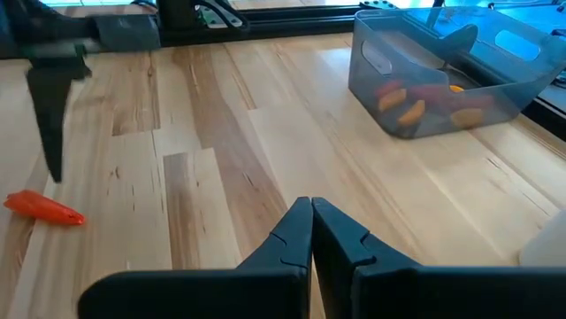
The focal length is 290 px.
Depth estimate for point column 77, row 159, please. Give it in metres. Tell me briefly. I'd say 0.245m.
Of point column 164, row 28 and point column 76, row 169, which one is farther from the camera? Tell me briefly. The farther one is point column 164, row 28.
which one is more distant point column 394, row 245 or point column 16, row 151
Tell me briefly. That would be point column 16, row 151.
